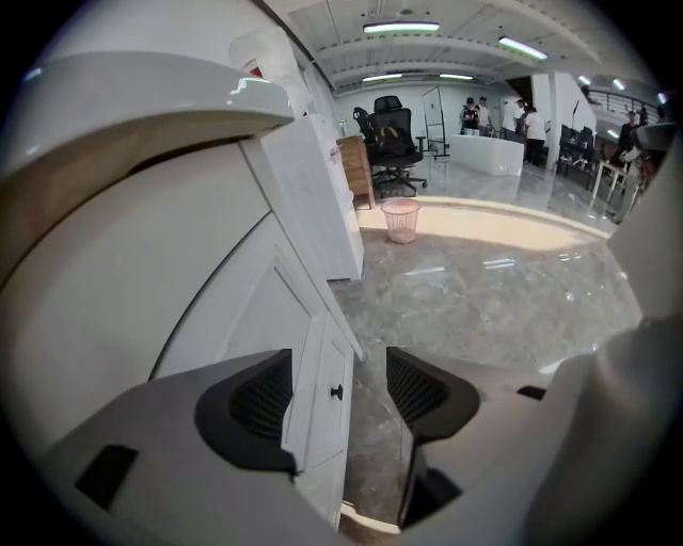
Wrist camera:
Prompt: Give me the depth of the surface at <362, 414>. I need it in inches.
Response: The distance between the lens and the surface at <362, 414> is 19.2 in.

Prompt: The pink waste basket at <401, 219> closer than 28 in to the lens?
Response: Nope.

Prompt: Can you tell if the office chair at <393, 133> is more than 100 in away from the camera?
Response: Nope.

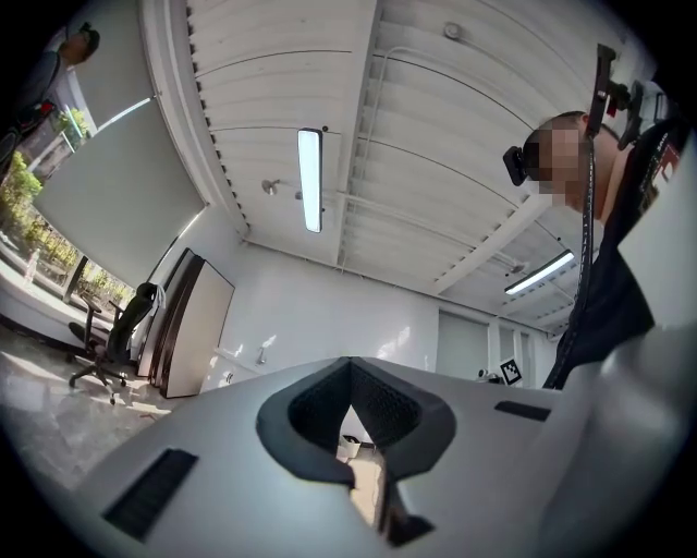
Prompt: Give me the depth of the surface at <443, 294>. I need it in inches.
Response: The distance between the lens and the surface at <443, 294> is 116.6 in.

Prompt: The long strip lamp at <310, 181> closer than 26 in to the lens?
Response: Nope.

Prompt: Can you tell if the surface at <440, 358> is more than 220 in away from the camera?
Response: Nope.

